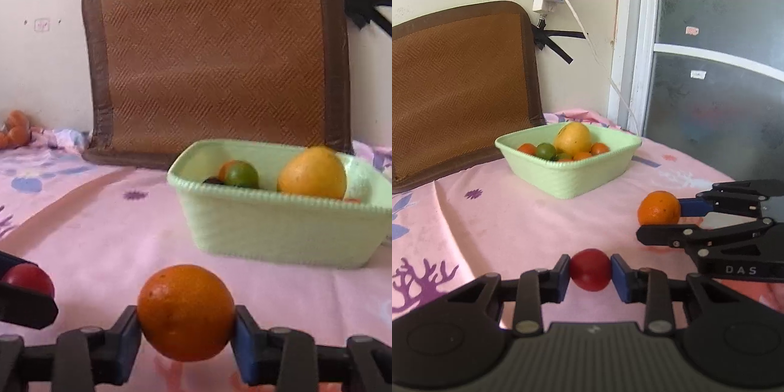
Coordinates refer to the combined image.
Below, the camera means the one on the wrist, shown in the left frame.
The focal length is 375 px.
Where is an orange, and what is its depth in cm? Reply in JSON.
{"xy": [186, 313], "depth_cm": 12.0}
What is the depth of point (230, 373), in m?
0.164
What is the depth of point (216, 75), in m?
0.493
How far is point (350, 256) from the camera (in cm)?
24.1
